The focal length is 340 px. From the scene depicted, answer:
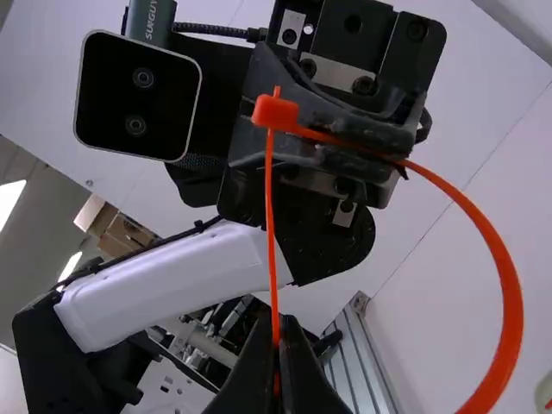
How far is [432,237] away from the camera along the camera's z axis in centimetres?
73.2

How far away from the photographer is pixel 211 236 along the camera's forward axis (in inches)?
9.72

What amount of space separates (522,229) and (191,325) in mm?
1002

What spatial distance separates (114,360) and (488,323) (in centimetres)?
48.9

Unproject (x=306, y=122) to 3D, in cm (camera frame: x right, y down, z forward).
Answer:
(0.6, -1.9, 7.4)

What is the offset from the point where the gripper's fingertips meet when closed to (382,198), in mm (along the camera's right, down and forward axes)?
(36, -39, 23)

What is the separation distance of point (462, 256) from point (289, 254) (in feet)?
1.691

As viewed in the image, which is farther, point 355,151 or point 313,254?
point 313,254

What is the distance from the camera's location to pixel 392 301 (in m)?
0.721

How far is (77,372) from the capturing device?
260mm

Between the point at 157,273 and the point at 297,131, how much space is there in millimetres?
212

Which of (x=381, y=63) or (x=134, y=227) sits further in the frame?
(x=134, y=227)

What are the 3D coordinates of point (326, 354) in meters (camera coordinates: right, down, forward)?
(0.110, 0.319, 0.751)

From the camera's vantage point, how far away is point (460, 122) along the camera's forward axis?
2.313 feet

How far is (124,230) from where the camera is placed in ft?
9.201

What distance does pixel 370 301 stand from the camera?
80.0 centimetres

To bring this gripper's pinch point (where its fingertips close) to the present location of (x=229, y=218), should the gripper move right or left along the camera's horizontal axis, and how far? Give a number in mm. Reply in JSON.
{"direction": "left", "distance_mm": 21}

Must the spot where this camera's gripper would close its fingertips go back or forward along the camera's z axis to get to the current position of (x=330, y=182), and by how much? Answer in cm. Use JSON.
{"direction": "forward", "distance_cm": 4.0}

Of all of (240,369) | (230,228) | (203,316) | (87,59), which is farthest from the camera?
(203,316)

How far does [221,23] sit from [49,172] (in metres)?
2.913

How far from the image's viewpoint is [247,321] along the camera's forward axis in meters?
1.868

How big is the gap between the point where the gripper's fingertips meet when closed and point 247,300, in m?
1.812

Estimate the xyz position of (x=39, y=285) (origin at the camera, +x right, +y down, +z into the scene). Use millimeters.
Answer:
(-2714, 854, 3819)

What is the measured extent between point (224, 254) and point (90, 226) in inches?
119.27

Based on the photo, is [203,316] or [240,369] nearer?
[240,369]

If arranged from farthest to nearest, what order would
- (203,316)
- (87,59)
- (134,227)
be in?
(134,227) > (203,316) > (87,59)

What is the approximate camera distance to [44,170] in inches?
111.71
